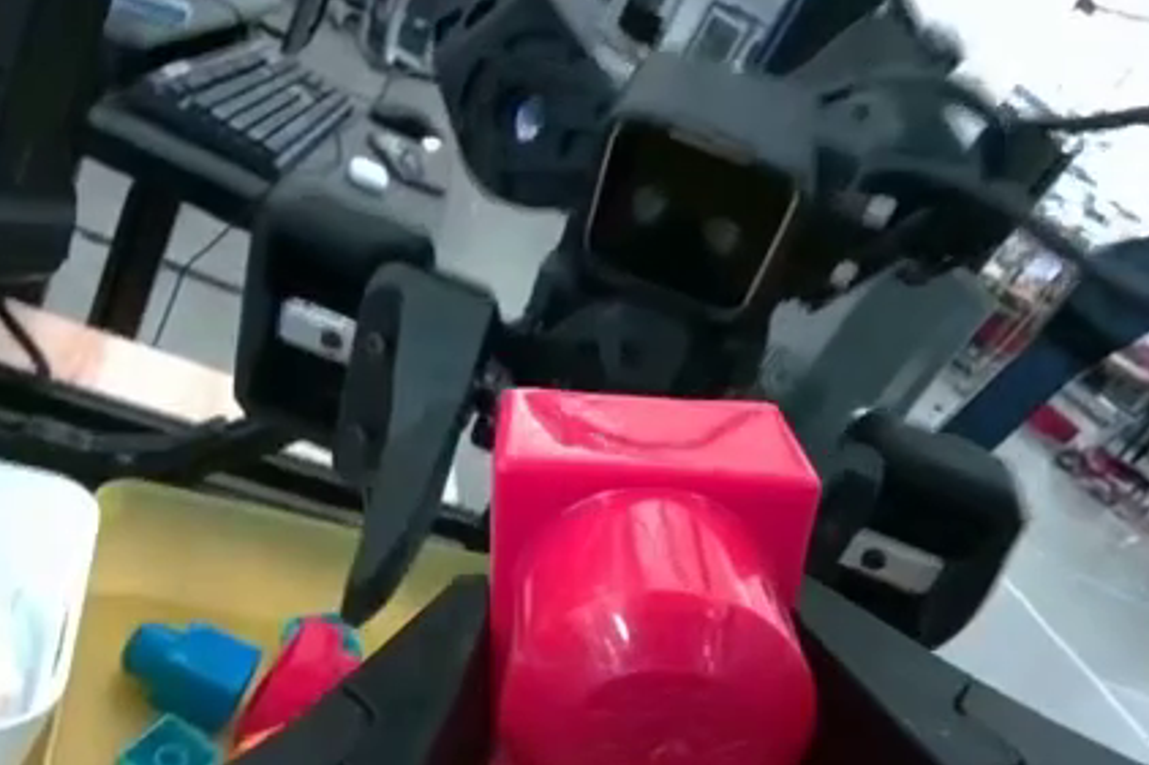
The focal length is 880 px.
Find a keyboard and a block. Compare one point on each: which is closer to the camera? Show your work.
Keyboard: pixel (240, 99), depth ≈ 95.3 cm
Block: pixel (191, 662), depth ≈ 40.6 cm
Compare the depths: 40.6 < 95.3
Closer: block
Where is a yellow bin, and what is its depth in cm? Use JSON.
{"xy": [232, 564], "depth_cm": 49.4}
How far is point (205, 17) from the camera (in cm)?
99.8
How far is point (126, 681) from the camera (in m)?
0.420
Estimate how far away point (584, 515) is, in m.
0.082
